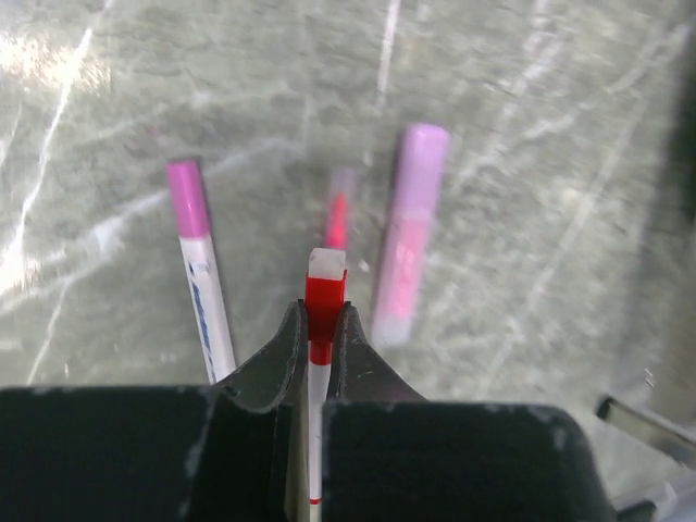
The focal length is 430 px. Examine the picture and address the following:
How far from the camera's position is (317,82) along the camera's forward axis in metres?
0.190

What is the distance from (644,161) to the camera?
0.314 meters

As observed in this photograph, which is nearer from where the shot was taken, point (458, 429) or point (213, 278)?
point (458, 429)

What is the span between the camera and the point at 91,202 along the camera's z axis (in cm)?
16.3

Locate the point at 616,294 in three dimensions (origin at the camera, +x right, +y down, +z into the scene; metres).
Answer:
(0.222, 0.025, 0.347)

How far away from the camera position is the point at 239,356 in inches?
8.27

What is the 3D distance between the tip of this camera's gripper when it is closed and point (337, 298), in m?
0.012

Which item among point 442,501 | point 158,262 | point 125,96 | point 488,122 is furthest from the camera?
point 488,122

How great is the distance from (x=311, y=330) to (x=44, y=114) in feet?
0.412

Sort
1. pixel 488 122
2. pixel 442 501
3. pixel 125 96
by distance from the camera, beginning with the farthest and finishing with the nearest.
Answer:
1. pixel 488 122
2. pixel 125 96
3. pixel 442 501

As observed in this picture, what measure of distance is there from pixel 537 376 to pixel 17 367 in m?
0.326

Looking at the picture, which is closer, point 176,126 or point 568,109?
point 176,126

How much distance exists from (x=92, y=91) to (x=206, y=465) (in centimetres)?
16.1

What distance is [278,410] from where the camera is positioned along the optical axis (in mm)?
63

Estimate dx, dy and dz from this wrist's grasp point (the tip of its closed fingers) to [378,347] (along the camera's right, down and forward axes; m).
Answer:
(0.025, 0.031, 0.099)

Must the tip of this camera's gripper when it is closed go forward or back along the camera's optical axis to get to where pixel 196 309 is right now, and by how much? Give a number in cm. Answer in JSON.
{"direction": "forward", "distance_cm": 4.1}

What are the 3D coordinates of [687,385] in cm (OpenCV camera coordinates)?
(25.7, 9.2, 31.7)

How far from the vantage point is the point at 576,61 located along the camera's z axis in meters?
0.256

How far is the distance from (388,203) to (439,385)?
0.132 metres

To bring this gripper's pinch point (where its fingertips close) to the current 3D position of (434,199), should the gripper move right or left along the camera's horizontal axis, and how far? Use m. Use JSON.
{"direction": "right", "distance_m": 0.051}

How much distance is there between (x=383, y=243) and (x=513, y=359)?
6.03 inches

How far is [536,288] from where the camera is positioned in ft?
0.979

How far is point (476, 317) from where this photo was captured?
0.279 m

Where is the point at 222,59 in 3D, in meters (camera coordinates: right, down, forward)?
(-0.050, -0.082, 0.170)

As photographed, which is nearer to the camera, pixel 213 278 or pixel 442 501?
pixel 442 501

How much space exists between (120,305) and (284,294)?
0.238ft

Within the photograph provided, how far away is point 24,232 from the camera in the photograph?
0.156 m
